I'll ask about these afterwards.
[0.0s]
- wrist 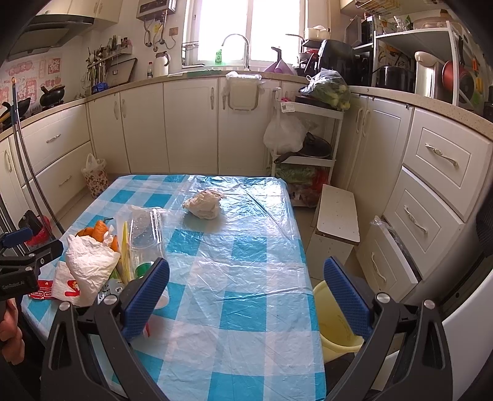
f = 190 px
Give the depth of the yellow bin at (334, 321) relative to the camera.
19.9 inches from the camera.
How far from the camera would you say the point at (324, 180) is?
Depth: 40.8 inches.
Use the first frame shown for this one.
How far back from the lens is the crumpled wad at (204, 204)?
Looks like 13.8 inches.
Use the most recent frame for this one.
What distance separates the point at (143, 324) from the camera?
Close to 2.7 inches.
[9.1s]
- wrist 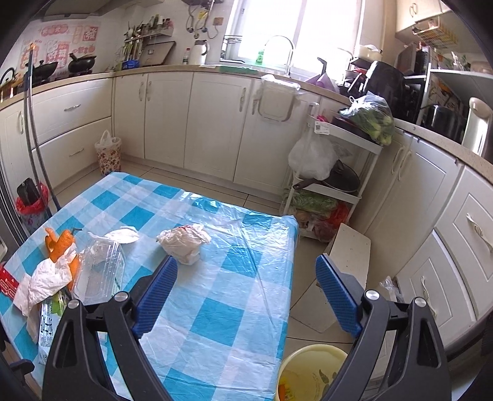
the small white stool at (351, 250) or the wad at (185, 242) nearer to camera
The wad is closer to the camera.
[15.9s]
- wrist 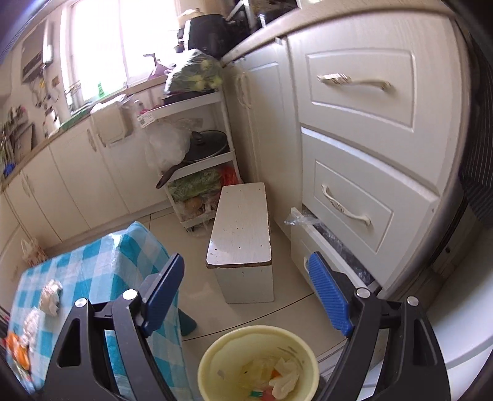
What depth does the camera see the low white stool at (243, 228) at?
I'd say 21.4 inches.
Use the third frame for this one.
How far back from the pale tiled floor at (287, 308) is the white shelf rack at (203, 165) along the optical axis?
By about 9.2 inches.
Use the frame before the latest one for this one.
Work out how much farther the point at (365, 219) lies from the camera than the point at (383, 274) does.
I'd say 10.5 inches.
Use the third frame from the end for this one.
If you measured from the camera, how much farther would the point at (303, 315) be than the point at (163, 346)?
It's 1.7 inches farther away.
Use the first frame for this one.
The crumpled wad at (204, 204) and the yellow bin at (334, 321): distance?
It's about 22.3 inches.
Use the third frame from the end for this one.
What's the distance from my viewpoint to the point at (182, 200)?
Estimated at 16.2 inches.
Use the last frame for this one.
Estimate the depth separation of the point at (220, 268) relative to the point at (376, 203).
The point at (220, 268) sits 9.5 inches further back.
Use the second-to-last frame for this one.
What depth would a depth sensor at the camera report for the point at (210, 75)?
34.6 inches.
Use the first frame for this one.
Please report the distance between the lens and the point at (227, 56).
50.0 inches, roughly.
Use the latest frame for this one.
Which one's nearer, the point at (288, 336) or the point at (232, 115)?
That would be the point at (288, 336).
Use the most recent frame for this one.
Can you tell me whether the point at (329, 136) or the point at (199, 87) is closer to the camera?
The point at (329, 136) is nearer.
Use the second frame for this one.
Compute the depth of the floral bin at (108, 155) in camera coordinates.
About 40.8 inches from the camera.
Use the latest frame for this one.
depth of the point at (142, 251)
Around 14.3 inches.
